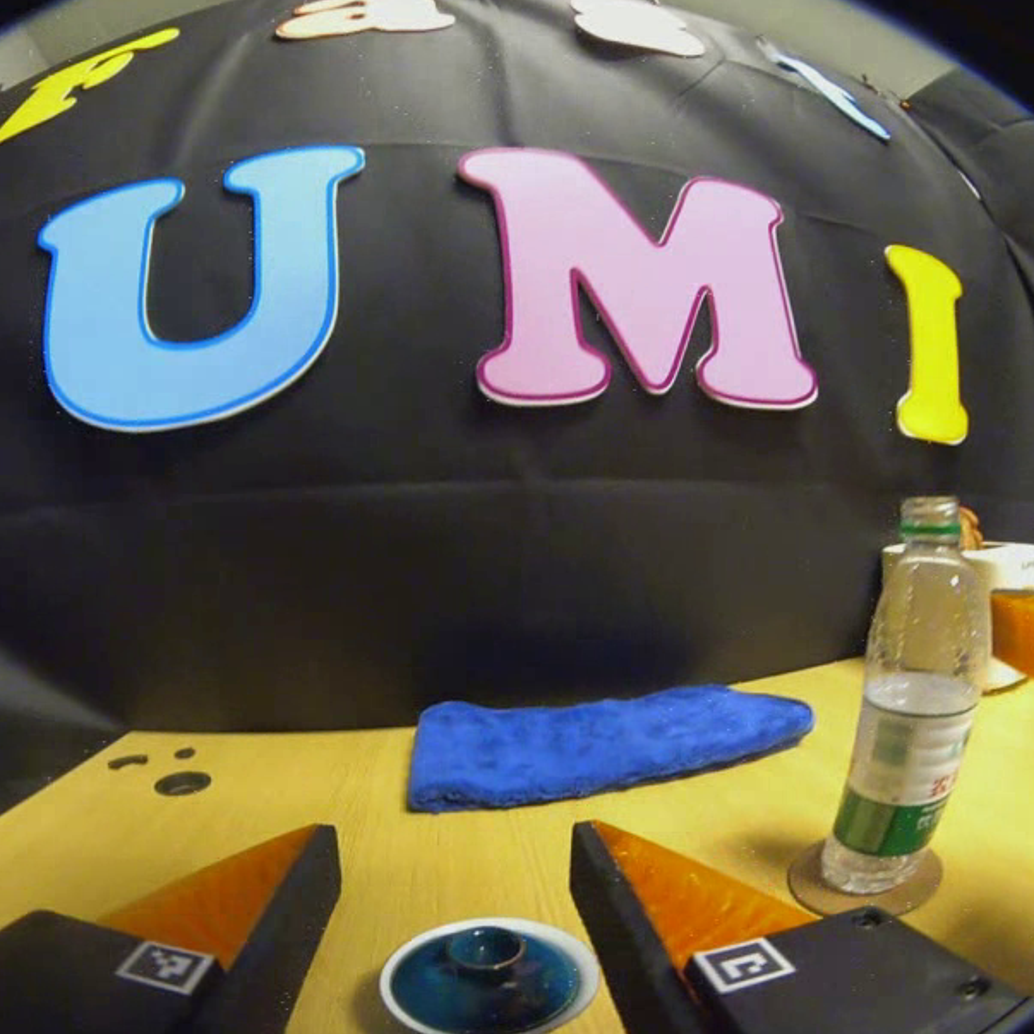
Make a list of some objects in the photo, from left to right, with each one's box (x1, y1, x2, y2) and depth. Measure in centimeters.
- blue letter U: [39, 146, 364, 432]; 37.4 cm
- blue towel: [408, 686, 815, 811]; 43.6 cm
- pink letter M: [458, 147, 816, 410]; 37.5 cm

